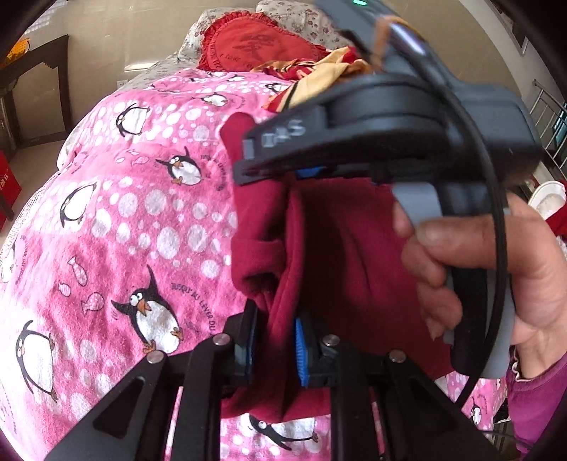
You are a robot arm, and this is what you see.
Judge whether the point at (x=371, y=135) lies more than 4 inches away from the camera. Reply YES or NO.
NO
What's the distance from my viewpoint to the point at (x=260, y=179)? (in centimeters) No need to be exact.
14 centimeters
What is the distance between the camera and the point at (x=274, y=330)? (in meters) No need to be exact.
0.09 meters
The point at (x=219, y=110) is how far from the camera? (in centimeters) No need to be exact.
23 centimeters
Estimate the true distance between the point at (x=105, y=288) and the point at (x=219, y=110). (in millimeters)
231 millimeters
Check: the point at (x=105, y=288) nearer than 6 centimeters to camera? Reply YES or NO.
NO
